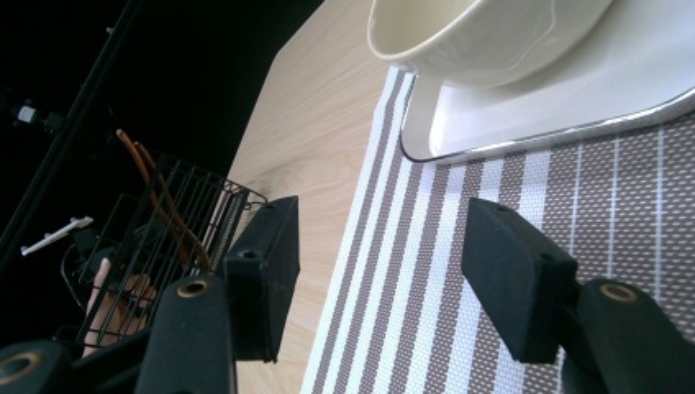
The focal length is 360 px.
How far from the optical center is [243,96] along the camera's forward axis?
4.403 feet

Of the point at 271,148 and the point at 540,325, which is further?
the point at 271,148

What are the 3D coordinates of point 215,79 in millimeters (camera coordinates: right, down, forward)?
(-474, -422, 1282)

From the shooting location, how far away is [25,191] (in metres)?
0.97

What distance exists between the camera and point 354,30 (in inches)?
16.72

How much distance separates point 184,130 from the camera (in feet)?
4.00

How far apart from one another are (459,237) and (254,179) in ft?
1.36

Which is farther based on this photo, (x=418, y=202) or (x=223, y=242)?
(x=223, y=242)

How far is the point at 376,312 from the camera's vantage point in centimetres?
20.8

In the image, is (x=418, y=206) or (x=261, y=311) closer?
(x=261, y=311)

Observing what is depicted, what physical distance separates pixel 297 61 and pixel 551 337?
1.982 feet

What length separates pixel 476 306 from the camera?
6.18 inches

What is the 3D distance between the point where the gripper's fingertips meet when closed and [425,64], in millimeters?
78

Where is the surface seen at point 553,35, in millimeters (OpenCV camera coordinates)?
(81, -63, 138)

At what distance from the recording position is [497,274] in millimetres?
84

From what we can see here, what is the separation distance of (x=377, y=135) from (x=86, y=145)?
112.0 cm

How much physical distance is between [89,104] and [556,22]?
124.7 cm

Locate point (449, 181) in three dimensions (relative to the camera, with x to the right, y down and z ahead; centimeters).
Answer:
(5.7, -0.9, 19.9)

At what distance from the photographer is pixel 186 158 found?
1.23 metres

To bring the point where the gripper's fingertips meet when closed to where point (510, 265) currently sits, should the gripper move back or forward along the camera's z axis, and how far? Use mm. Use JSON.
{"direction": "back", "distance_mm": 35}

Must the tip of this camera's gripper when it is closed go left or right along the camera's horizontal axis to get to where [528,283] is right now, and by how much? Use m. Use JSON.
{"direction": "right", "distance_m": 0.027}

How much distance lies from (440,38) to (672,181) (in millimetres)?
91

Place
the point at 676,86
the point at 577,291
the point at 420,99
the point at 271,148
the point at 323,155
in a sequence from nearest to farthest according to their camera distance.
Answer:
the point at 577,291 → the point at 676,86 → the point at 420,99 → the point at 323,155 → the point at 271,148

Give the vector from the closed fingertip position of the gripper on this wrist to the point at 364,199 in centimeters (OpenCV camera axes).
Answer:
(0.4, -0.5, 15.2)

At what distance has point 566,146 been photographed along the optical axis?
15.0cm

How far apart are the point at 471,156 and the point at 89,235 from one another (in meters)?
0.54

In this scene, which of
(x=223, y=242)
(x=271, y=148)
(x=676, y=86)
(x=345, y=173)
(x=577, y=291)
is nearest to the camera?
(x=577, y=291)
